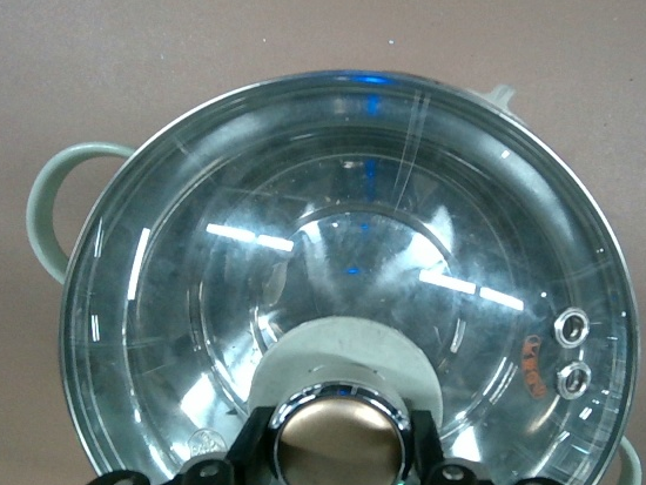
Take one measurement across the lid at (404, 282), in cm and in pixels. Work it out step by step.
Physical span ~ 22.7 cm
Edges: (70, 272), (631, 289)
Span in pixels = sqrt((631 - 70)**2 + (289 - 272)**2) = 561 px
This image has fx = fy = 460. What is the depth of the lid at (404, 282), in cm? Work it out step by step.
Depth = focal length * physical span / span in pixels = 460 * 22.7 / 561 = 18.6 cm
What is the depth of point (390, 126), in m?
0.176
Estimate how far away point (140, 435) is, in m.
0.205
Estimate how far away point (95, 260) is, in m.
0.182
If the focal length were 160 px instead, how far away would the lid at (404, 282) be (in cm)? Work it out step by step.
Depth = focal length * physical span / span in pixels = 160 * 22.7 / 561 = 6.5 cm
